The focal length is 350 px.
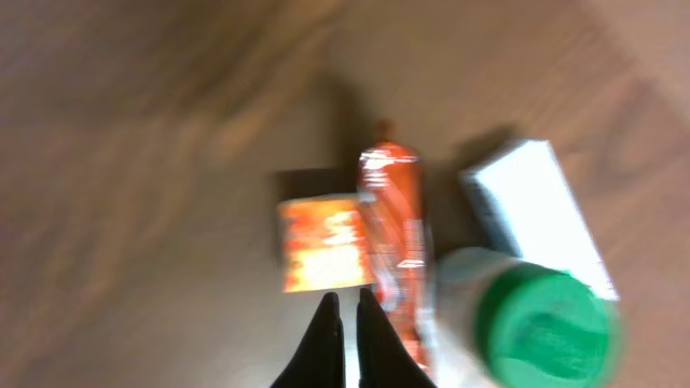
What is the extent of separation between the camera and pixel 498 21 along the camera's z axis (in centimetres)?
25.4

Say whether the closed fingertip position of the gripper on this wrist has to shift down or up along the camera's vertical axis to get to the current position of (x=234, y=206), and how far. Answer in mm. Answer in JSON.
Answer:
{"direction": "up", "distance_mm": 26}

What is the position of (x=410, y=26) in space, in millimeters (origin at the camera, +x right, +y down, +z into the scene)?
(48, -116, 243)

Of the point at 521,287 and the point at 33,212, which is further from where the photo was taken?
the point at 33,212

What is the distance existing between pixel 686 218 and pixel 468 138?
206 millimetres

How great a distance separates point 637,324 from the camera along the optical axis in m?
0.279

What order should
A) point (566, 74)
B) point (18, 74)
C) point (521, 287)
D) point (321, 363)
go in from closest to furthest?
point (321, 363) < point (521, 287) < point (18, 74) < point (566, 74)

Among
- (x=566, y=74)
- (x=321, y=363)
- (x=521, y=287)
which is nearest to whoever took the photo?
(x=321, y=363)

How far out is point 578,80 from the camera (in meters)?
0.268

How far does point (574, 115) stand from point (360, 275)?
20.8cm

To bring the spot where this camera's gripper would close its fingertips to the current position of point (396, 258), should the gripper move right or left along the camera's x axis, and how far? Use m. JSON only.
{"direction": "right", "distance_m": 0.031}

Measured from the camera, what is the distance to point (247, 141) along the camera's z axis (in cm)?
22.4

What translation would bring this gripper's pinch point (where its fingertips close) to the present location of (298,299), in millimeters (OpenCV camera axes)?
(-28, 35, 134)

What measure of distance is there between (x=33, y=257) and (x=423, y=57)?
27.5 centimetres

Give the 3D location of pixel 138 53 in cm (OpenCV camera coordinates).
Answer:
(-12.4, -8.5, 21.2)

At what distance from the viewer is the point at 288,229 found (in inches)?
7.99

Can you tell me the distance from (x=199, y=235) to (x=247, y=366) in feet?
0.295

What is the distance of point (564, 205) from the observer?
0.228m

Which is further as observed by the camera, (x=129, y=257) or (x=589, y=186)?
(x=589, y=186)

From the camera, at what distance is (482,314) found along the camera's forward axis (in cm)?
17.5

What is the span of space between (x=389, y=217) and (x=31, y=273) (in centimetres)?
21.1

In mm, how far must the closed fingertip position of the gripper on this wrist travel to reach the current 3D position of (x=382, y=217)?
107

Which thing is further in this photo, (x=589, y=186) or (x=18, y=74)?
(x=589, y=186)

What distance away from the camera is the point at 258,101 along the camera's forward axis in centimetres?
22.5

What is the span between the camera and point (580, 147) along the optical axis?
10.57 inches

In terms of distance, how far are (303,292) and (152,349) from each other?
98mm

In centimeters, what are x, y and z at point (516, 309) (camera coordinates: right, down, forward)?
(8.2, 5.5, 16.3)
